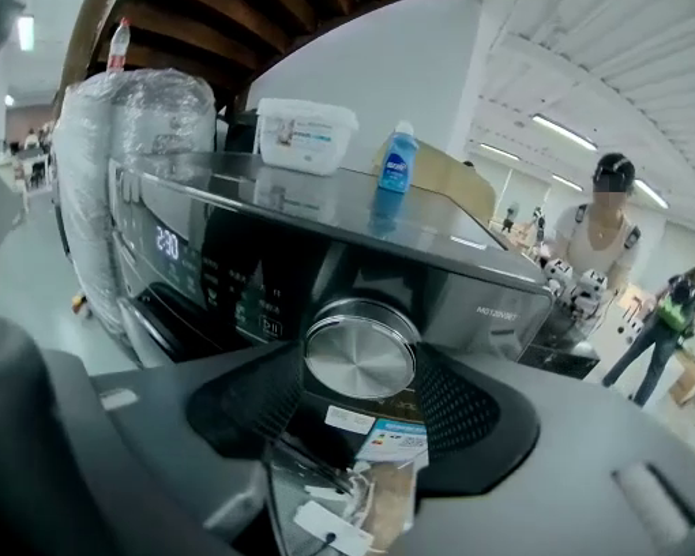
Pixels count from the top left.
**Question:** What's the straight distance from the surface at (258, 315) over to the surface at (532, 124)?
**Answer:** 4.80 meters

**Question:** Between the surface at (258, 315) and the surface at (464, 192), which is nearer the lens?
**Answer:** The surface at (258, 315)

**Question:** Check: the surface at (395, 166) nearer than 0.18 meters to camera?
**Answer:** Nope

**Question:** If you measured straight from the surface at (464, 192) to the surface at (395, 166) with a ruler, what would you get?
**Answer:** 0.63 meters

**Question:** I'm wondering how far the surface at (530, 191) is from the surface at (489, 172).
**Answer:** 1.24 meters

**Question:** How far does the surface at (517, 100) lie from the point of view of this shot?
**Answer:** 1.82 meters

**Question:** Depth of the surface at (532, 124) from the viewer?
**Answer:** 2.22 meters

